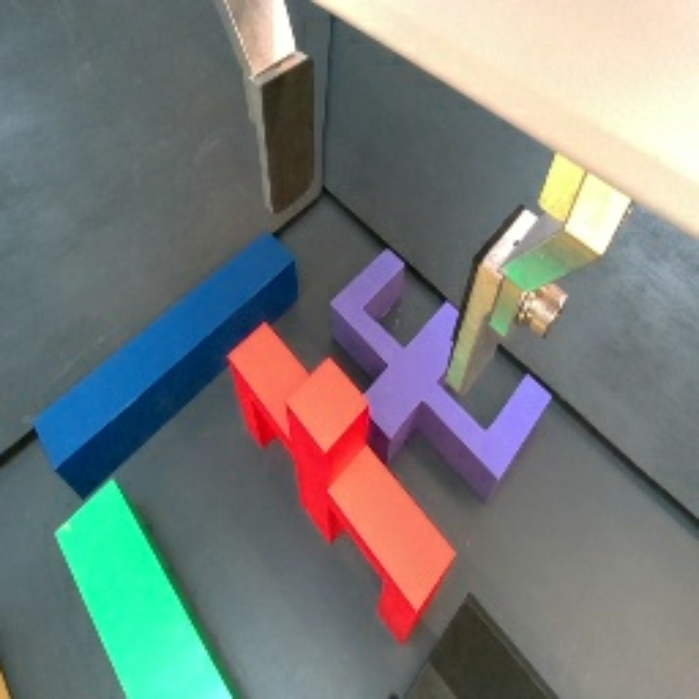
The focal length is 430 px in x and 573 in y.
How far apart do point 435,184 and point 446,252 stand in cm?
4.6

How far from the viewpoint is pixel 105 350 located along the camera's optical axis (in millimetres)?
333

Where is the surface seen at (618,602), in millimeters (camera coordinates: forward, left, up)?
(262, -172, -116)

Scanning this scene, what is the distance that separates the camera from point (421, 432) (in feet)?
1.03

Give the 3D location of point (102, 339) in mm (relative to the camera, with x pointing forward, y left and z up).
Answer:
(331, 186, 7)

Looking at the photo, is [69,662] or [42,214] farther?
[42,214]

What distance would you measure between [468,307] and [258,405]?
0.533ft

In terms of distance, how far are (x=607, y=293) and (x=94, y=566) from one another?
0.35 metres

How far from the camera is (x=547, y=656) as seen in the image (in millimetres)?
249

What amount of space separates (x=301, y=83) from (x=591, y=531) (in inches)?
10.90

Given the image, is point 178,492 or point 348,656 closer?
point 348,656

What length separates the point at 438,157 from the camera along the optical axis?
364 millimetres

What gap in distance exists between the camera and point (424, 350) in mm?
313

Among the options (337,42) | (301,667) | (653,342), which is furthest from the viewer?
(337,42)

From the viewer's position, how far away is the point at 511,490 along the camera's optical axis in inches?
11.64

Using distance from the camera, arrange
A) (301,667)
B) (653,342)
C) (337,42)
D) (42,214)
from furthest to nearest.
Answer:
1. (337,42)
2. (42,214)
3. (653,342)
4. (301,667)

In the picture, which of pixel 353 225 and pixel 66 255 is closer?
pixel 66 255

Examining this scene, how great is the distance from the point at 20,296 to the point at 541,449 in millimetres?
384

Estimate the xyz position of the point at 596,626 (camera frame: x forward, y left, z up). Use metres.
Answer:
(0.256, -0.154, -0.124)

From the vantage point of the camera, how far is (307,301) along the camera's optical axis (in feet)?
1.23

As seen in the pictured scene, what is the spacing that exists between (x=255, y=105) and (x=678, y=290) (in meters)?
0.28

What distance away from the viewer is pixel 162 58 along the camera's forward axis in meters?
0.34

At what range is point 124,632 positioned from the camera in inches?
8.77
